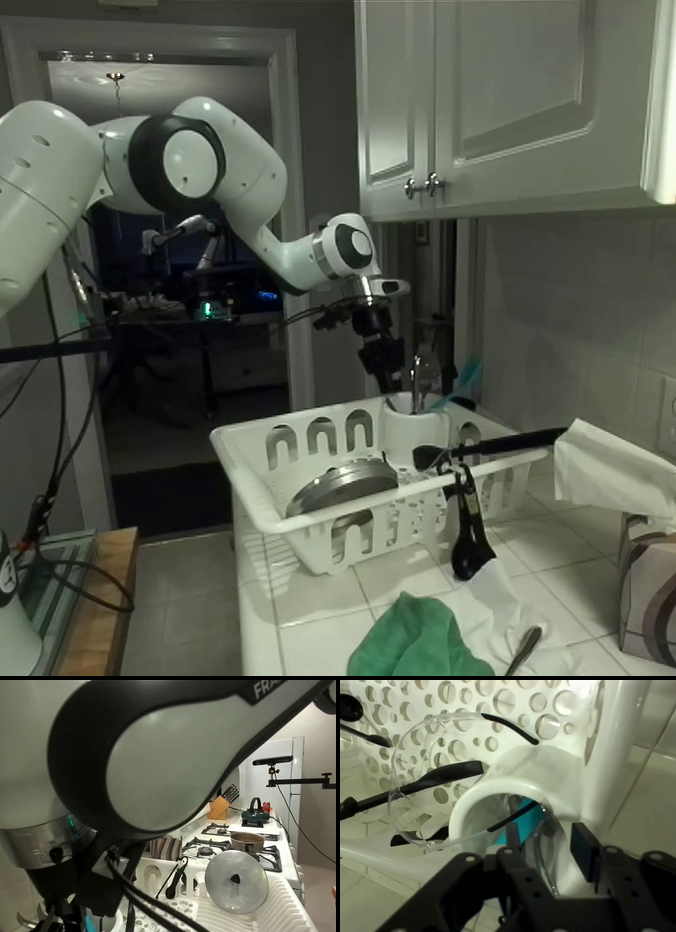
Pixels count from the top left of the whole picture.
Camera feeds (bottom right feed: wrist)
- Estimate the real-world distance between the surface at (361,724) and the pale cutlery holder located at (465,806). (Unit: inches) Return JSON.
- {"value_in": 8.8}
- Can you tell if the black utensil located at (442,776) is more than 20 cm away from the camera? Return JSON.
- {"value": true}
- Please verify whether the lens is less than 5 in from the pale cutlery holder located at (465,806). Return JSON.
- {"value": false}
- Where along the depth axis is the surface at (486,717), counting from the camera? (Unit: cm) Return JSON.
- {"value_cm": 26.9}
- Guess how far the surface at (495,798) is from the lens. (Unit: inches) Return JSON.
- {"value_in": 10.1}
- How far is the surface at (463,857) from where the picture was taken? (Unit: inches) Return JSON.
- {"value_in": 4.6}
